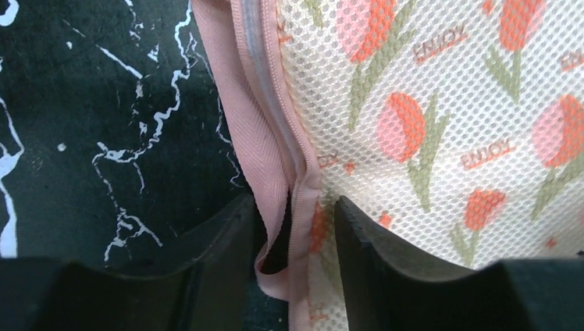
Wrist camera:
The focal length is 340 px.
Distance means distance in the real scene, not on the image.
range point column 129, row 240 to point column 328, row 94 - 10.5 cm
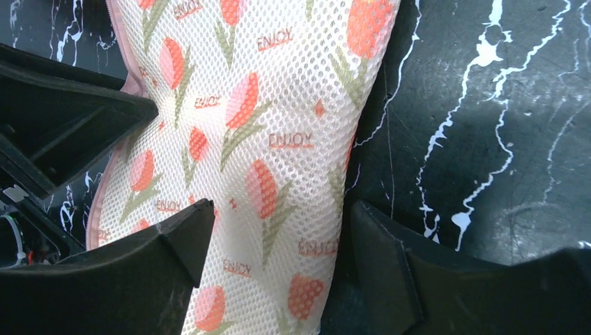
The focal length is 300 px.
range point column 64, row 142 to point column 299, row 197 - 14.3 cm
